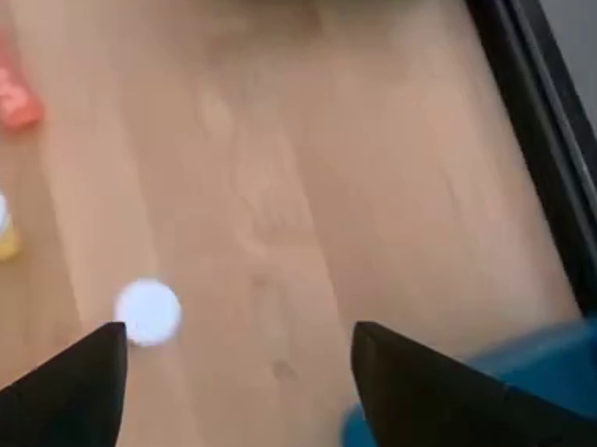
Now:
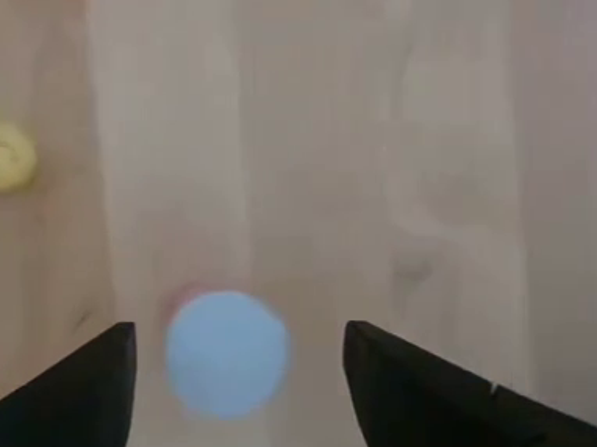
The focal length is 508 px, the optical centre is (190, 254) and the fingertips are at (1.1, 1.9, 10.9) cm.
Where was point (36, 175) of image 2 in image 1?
[22, 249]
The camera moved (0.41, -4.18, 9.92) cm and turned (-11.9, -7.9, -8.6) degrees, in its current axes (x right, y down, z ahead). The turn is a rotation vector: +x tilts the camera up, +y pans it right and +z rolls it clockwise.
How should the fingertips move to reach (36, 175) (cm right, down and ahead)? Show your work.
Match in image 1: (22, 249)
Lens distortion: small
Corrected for the turn = (22, 249) rotated by (11.9, 7.9, 8.6) degrees = (104, 124)
Shift in x = 104 - 36 = 68 px
Pixels from centre = 104 - 190 = -86 px
Depth = (focal length · move right - pixels from centre · move ahead) / shift = (508 · 0.41 - (-86) · 9.92) / 68 = (208.28 - (-853.12)) / 68 = 1061.4 / 68 = 15.6 cm
Right of the camera = (x - centre x) · depth / focal length = (36 - 190) · 15.6 / 508 = -4.7 cm
Down from the camera = (y - centre y) · depth / focal length = (175 - 254) · 15.6 / 508 = -2.4 cm
From the fingertips = (right, down, depth) - fingertips = (-4.7, -2.4, 15.6) - (1.1, 1.9, 10.9) = (-5.8, -4.3, 4.7) cm
Between the fingers? no
